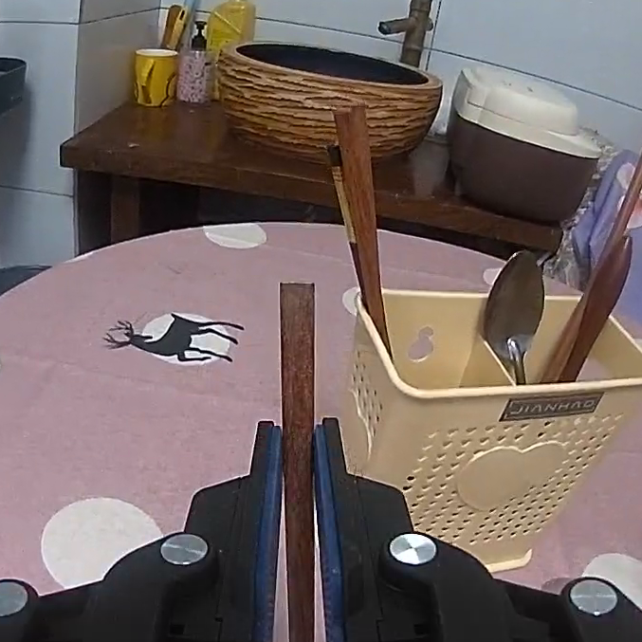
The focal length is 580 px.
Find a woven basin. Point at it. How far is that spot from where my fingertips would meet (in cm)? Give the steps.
Where the fingertips would meet: pixel (297, 440), depth ≈ 13.1 cm
Woven basin: pixel (278, 91), depth ≈ 81.2 cm
Ahead = object depth - fingertip depth = 81.2 - 13.1 = 68.1 cm
Right of the fingertips ≈ -2.9 cm
Down from the fingertips ≈ -32.2 cm
Distance = √(ahead² + right² + down²) = √(68.1² + (-2.9)² + (-32.2)²) = 75.4 cm
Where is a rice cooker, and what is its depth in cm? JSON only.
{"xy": [521, 155], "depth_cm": 75.6}
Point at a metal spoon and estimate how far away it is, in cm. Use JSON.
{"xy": [515, 305], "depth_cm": 26.7}
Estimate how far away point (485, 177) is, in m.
0.803
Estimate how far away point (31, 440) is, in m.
0.340
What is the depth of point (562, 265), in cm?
84.6
